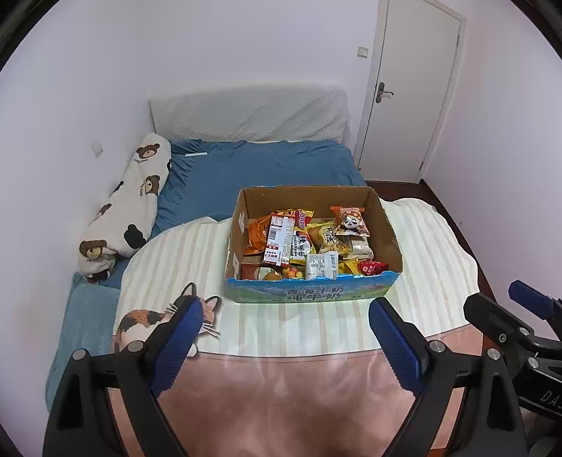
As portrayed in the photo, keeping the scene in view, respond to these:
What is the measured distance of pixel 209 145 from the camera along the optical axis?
66.56 inches

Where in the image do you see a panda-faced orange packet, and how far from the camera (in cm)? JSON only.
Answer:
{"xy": [351, 220], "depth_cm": 49.4}

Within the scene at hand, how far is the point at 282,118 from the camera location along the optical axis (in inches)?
65.97

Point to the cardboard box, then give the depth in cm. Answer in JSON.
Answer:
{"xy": [314, 242], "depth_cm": 53.8}

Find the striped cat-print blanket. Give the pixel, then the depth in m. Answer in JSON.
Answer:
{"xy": [194, 264], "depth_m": 0.489}

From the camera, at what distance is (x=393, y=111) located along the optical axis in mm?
1620

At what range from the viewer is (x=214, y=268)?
0.483 meters

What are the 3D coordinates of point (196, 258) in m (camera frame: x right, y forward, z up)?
(-0.198, 0.500, -0.069)

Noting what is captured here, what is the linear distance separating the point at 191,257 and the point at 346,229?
36.4cm

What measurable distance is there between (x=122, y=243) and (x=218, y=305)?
2.299 ft

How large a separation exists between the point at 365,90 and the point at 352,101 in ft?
0.497

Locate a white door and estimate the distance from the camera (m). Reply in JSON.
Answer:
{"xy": [411, 80], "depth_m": 1.365}

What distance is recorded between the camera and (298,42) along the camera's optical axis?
3.974 feet

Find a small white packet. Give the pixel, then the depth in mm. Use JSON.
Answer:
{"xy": [321, 265], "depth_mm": 450}

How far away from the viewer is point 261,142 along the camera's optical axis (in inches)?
70.36

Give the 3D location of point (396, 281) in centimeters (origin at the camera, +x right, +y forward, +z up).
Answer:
(27.7, 48.1, -12.6)

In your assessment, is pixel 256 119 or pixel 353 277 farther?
pixel 256 119

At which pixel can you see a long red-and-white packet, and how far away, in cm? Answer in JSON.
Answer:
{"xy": [277, 239], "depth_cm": 50.5}

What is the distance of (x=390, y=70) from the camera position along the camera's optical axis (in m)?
1.327

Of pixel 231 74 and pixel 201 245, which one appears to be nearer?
pixel 201 245

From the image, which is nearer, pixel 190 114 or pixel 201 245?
pixel 201 245

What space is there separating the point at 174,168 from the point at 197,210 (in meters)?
0.490

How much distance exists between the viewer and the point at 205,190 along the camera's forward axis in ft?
4.401
